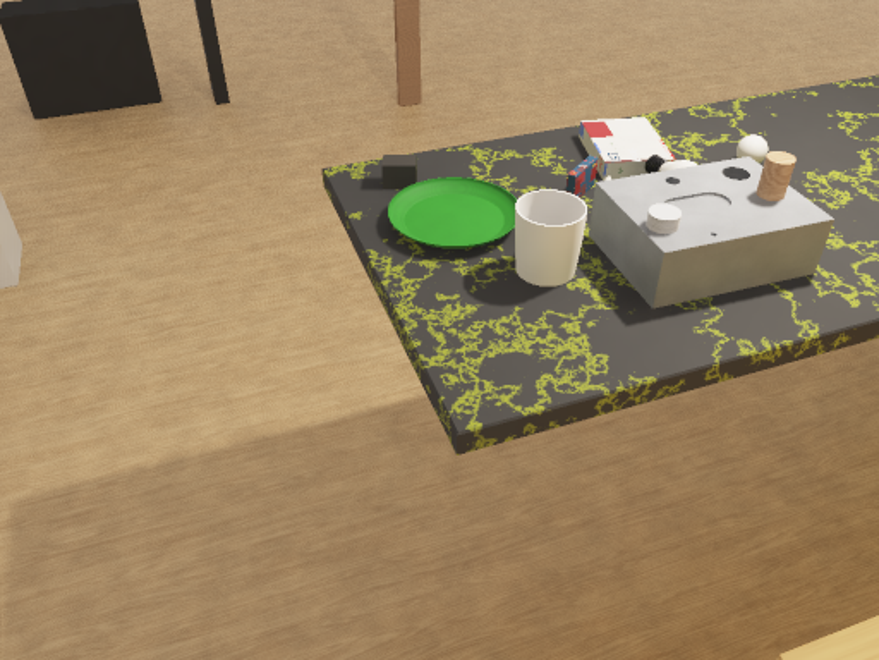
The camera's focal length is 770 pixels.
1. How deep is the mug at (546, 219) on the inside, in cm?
7 centimeters.
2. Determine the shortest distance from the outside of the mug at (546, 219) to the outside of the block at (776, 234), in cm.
4 centimeters.
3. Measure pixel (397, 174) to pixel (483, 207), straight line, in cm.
12 centimeters.
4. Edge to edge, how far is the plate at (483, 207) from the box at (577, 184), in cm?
7 centimeters.
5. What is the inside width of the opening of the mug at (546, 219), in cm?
7 centimeters.
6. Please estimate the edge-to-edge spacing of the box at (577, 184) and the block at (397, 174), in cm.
19 centimeters.
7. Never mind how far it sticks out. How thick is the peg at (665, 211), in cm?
3 centimeters.
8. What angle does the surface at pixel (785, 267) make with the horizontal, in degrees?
90 degrees.
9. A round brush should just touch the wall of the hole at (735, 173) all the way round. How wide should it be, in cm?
3 centimeters.
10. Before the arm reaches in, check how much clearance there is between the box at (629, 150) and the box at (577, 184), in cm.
2 centimeters.
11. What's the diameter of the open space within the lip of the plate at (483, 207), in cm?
16 centimeters.
